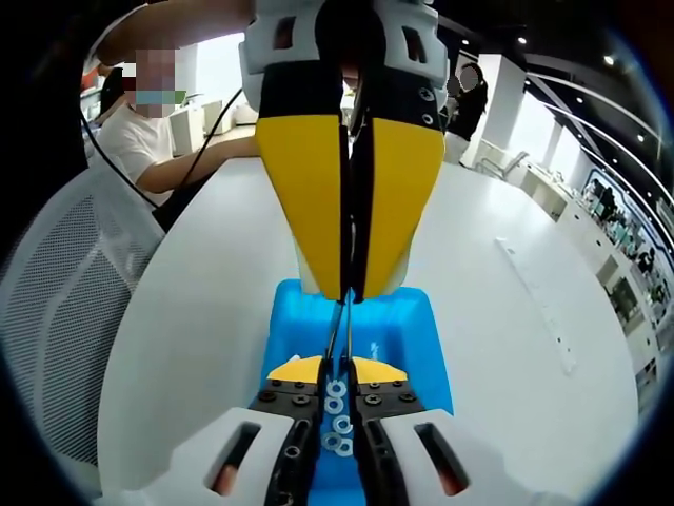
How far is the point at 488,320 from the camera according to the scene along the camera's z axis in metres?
0.223

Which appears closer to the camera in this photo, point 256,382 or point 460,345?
point 256,382

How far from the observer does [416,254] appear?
0.294 metres

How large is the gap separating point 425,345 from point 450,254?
7.61 inches

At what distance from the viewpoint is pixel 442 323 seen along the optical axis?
0.217 meters

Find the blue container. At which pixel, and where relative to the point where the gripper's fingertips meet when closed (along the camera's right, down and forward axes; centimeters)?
[420, 347], offset (6.2, 1.0, 3.6)

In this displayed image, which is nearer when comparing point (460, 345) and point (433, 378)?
point (433, 378)

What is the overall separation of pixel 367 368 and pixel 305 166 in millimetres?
87

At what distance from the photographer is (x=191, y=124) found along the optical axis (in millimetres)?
2177

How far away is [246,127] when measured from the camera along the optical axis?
3.539 metres

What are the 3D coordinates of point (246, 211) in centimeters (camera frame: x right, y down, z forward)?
(-14.1, -7.2, 31.6)

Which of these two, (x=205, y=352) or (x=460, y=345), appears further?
(x=460, y=345)

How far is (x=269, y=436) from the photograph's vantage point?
4.4 centimetres

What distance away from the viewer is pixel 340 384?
0.515ft

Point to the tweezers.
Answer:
[341,332]

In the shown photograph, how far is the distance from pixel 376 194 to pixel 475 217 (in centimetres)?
46.8

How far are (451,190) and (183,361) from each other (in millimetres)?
609

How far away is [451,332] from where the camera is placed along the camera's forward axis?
0.685 feet

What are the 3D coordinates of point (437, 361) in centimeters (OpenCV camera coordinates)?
(7.0, 7.3, 13.6)
